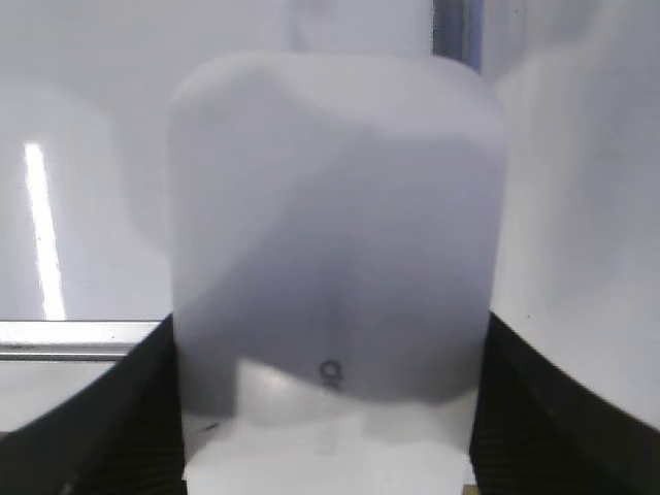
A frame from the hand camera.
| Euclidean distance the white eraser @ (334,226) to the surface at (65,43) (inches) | 6.8 |
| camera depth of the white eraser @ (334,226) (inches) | 3.7 |
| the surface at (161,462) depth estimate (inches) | 3.5 |
